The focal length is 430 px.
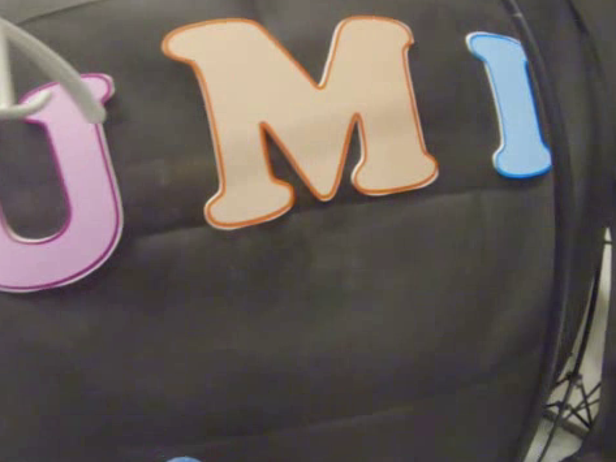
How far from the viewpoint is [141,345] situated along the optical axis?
0.488m

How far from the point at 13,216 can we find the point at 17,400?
0.945ft

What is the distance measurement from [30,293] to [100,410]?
0.684 feet

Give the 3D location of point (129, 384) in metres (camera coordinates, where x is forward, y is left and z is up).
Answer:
(0.481, 0.232, -0.228)

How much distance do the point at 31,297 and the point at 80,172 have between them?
0.192m

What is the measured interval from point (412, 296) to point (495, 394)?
0.332 m

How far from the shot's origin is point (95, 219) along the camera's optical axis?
0.461m

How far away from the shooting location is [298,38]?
20.16 inches

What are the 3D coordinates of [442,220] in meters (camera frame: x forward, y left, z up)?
(0.608, -0.202, 0.024)

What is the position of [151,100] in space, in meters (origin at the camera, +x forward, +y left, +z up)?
(0.465, 0.177, 0.188)

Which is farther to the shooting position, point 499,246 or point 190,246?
point 499,246

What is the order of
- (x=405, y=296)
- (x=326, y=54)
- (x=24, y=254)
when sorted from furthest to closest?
(x=405, y=296), (x=326, y=54), (x=24, y=254)

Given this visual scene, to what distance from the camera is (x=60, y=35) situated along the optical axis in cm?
41.7

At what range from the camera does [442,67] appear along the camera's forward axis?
0.580 metres

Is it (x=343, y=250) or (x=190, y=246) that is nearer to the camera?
(x=190, y=246)

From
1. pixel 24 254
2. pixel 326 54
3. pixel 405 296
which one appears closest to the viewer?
pixel 24 254

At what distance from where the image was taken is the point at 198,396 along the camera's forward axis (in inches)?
20.15

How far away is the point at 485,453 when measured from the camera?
2.464ft

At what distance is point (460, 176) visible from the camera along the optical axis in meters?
0.610

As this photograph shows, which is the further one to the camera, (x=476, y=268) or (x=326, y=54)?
(x=476, y=268)

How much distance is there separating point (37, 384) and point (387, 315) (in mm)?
509

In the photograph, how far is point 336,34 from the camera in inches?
20.51

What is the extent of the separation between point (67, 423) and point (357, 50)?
71.6 cm
